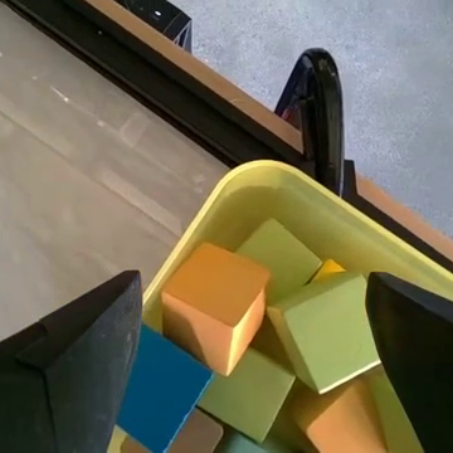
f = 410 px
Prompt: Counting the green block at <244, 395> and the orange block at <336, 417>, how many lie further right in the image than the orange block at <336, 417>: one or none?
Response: none

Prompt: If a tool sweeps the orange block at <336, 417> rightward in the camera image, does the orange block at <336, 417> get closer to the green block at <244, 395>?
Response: no

